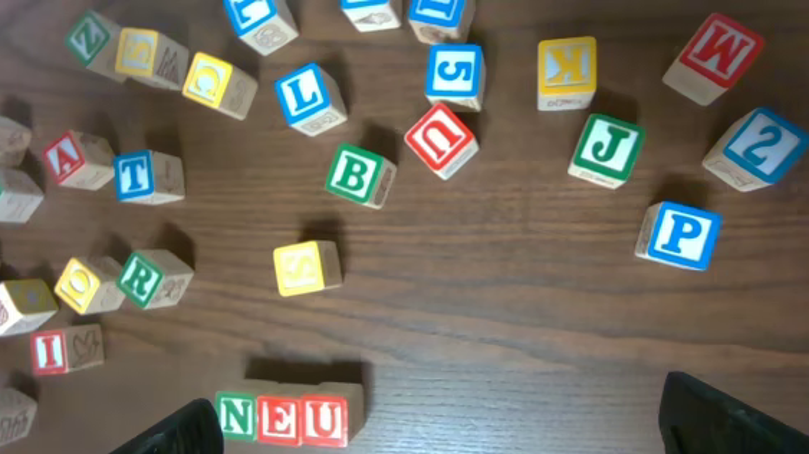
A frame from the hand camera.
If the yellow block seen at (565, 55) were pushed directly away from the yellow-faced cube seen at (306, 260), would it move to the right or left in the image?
right
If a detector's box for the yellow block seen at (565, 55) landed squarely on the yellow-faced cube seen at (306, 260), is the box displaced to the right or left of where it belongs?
left
